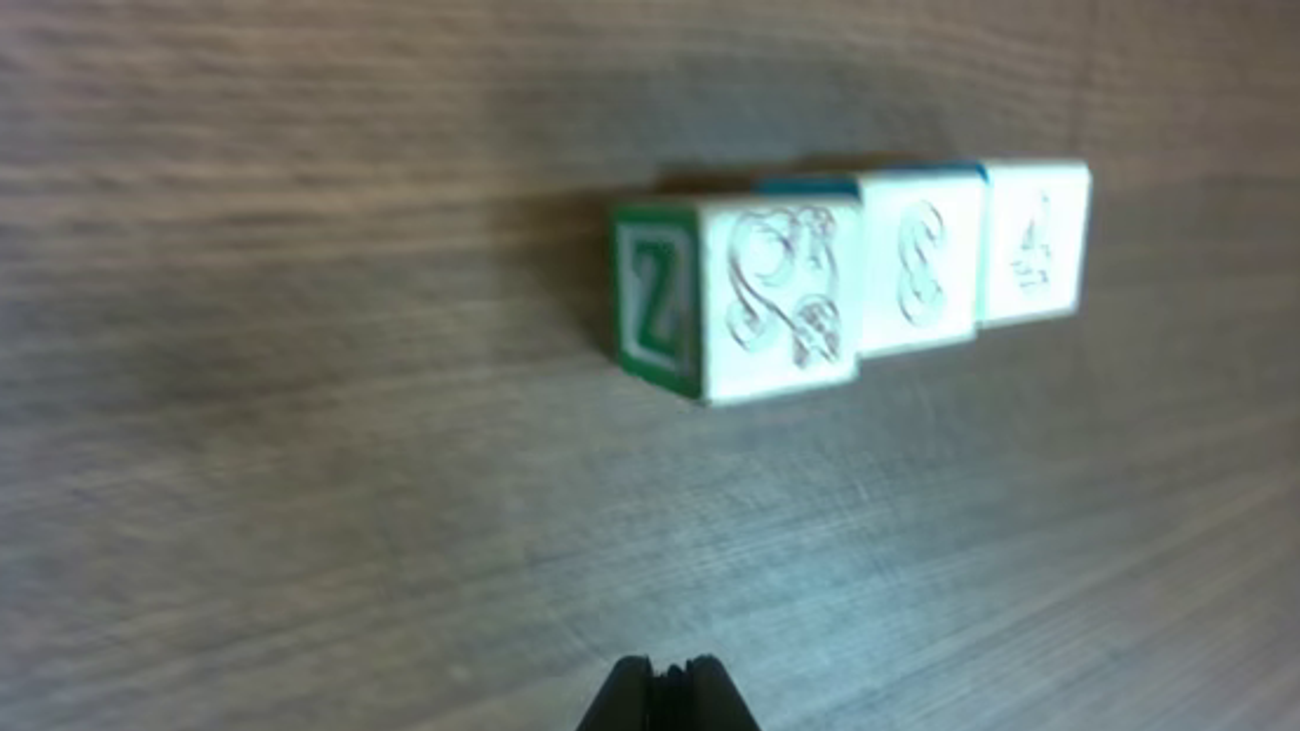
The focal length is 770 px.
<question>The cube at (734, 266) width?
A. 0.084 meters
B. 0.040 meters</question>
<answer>B.</answer>
